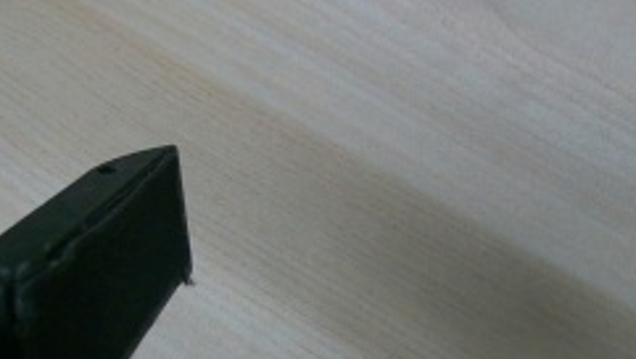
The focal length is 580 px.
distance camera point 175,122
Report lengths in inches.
Estimated at 6.5 in.

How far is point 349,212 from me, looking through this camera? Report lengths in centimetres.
Its depth is about 15.0 cm.

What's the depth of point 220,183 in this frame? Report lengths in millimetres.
About 158 mm.

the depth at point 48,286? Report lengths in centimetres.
Somewhere near 6.7 cm.

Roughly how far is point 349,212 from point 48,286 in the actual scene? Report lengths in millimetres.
Around 91 mm, point to point.

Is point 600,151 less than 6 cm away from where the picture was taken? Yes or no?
No.

